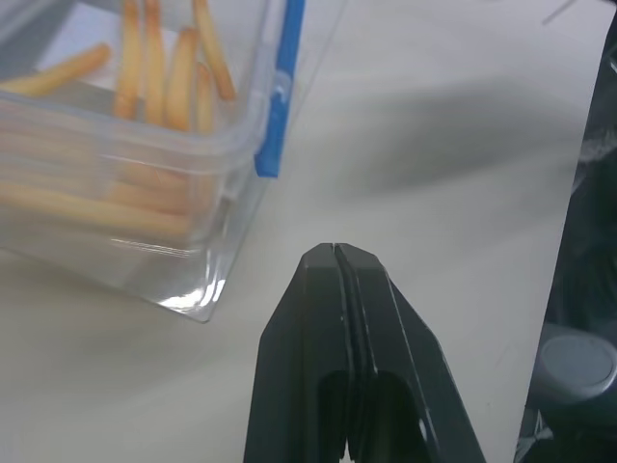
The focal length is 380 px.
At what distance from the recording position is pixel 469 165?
9.98 inches

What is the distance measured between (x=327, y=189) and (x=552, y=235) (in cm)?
15.7

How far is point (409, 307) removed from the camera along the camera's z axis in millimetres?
70

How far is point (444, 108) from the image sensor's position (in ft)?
0.90

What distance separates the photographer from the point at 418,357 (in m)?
0.06

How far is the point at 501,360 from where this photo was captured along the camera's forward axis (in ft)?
0.68

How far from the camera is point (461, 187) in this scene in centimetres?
24.2

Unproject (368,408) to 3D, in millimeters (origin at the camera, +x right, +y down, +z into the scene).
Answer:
(10, 28, 60)

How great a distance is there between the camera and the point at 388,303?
0.07 metres

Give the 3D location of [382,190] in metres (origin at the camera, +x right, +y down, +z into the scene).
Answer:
(0.043, -0.025, 0.223)

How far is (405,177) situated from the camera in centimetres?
23.3

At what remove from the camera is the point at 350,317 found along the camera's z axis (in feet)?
0.21

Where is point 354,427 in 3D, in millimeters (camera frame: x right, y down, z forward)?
(8, 32, 62)
